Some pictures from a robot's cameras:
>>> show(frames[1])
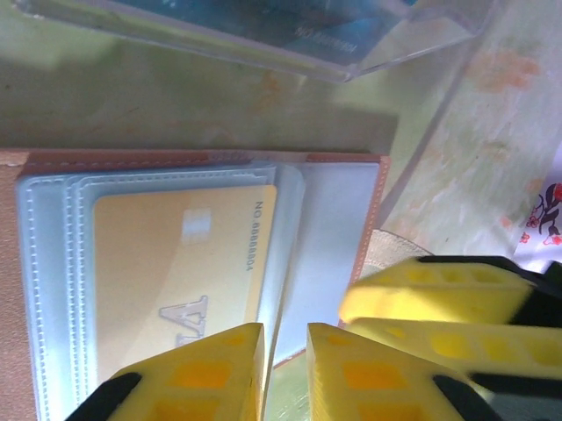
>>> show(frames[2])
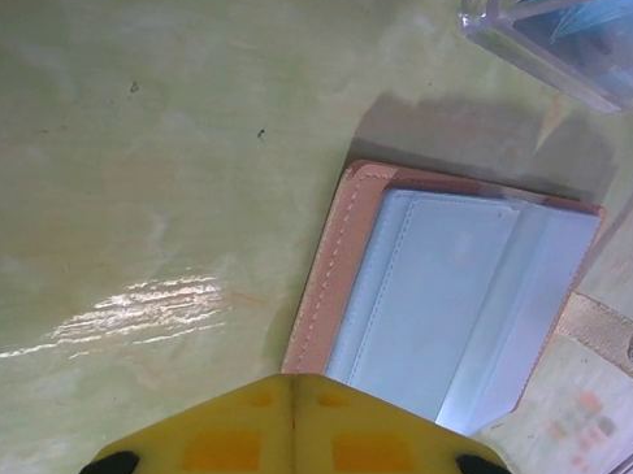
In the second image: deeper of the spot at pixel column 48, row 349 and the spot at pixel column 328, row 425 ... spot at pixel column 48, row 349
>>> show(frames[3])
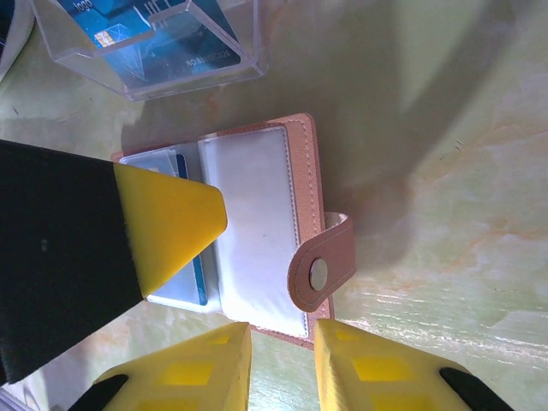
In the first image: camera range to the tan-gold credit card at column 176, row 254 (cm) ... 10
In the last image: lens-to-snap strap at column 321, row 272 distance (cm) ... 10
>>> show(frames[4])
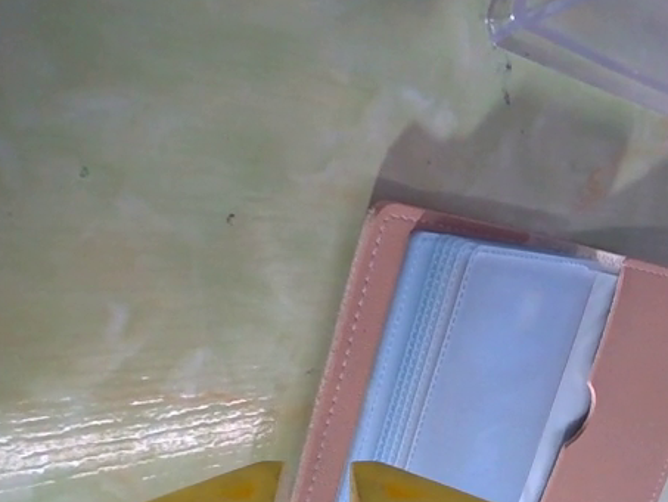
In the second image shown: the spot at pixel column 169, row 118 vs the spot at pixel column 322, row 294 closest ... spot at pixel column 169, row 118
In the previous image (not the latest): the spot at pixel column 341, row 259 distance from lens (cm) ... 11
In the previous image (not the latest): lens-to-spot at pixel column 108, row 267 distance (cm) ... 8
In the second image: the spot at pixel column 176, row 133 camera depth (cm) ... 9
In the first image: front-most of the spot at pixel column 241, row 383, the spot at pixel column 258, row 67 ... spot at pixel column 241, row 383
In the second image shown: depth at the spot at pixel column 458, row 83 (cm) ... 14
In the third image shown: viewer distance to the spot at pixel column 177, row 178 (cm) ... 10
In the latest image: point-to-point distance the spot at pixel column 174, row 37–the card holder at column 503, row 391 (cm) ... 12
